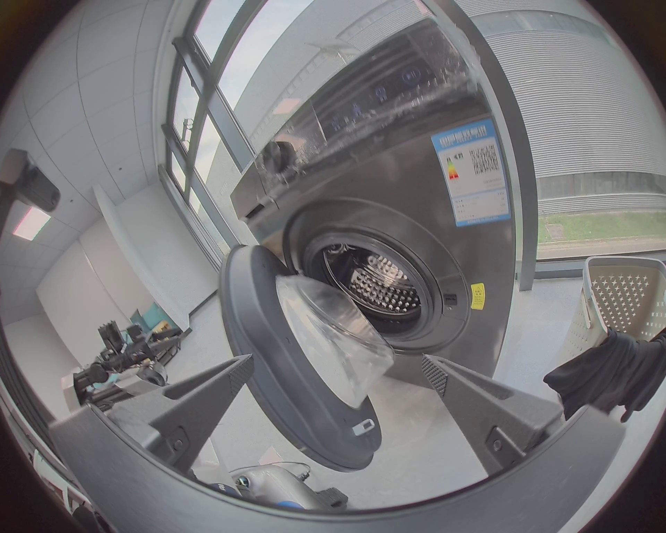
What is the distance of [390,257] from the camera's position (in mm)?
283

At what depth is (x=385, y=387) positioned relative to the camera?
0.60 metres

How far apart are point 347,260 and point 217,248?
3231 millimetres

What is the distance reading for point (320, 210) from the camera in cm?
30.0

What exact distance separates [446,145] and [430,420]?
697 millimetres

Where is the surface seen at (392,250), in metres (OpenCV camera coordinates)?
(0.093, -0.026, 0.275)

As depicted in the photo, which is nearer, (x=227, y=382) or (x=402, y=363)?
(x=227, y=382)

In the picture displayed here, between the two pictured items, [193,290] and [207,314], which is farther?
[193,290]

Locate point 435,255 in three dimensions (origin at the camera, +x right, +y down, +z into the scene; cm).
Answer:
(14.4, -1.6, 23.4)

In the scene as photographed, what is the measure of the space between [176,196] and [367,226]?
3855mm

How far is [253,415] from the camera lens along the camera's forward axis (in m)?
0.71

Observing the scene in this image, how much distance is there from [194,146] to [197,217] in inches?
63.49

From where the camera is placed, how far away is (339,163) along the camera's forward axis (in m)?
0.22

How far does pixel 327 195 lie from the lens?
271mm

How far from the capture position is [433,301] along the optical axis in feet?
0.95

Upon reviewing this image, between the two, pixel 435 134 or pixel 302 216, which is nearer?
pixel 435 134

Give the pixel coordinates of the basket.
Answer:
(625, 295)

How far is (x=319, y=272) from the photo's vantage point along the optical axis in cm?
48.8
